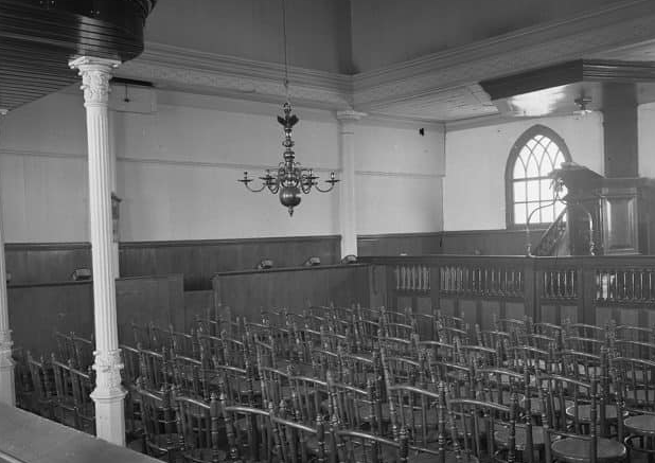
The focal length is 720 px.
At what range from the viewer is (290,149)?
987cm

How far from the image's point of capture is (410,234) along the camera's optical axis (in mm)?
16872

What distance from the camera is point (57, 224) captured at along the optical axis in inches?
458

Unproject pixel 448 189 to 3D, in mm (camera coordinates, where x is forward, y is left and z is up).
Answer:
(17504, -2975, 1041)

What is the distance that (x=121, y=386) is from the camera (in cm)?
618

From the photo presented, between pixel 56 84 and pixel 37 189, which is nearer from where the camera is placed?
pixel 56 84

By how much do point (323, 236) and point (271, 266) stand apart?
2.00m

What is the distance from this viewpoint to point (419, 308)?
41.7ft

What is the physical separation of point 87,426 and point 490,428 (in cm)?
345

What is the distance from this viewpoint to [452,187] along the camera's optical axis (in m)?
17.4

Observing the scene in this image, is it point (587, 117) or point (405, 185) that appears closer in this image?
point (587, 117)

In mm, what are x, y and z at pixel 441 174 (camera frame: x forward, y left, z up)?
(17476, -2790, 1403)

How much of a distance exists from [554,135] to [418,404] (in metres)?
10.9

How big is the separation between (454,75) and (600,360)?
7.28m

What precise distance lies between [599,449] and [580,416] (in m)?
0.86

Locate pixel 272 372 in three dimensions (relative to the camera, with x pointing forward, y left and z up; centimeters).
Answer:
(510, 37, -96)

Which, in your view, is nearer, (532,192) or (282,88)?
(282,88)

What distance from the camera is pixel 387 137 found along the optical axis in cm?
1633

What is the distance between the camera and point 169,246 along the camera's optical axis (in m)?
12.9

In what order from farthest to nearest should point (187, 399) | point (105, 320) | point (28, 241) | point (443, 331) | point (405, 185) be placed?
point (405, 185), point (28, 241), point (443, 331), point (105, 320), point (187, 399)

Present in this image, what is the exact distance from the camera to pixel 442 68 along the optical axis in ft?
37.7

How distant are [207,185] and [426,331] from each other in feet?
16.0

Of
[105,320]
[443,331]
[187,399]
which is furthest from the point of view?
[443,331]
